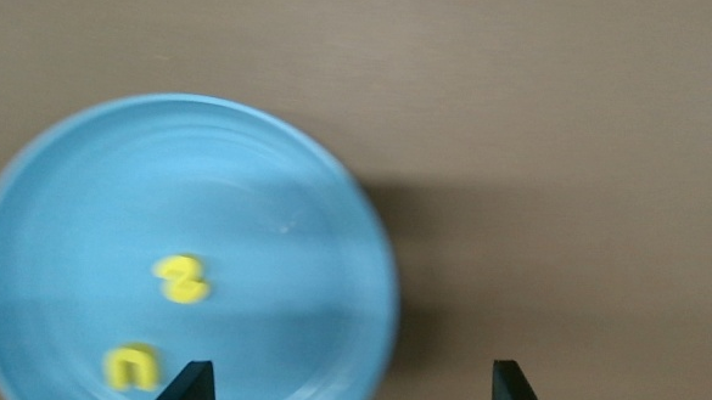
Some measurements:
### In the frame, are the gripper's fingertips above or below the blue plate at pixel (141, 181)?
Below.

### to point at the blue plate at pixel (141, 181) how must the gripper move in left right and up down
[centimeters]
left by 11.0 / up by 6.1

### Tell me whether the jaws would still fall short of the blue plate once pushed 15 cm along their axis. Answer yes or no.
No.

